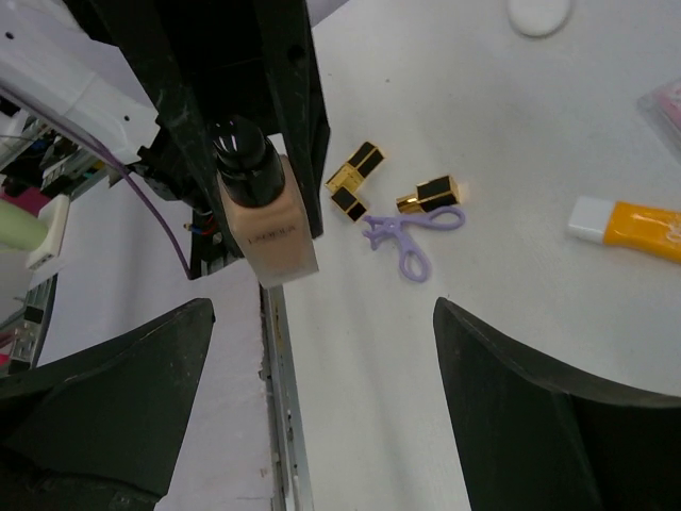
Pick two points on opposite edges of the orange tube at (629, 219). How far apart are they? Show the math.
Actual size ~ 3.1 cm
Endpoints: (623, 246), (633, 205)
Size in pixels = sqrt((633 - 623)**2 + (246 - 205)**2) = 42 px
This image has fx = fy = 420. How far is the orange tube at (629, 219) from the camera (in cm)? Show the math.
Distance = focal length * actual size / size in pixels = 420 * 3.1 / 42 = 31.0 cm
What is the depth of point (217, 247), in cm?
58.5
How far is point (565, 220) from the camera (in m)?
0.353
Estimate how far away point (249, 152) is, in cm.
14.4
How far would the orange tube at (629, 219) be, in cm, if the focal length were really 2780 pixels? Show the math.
Distance = focal length * actual size / size in pixels = 2780 * 3.1 / 42 = 205.2 cm
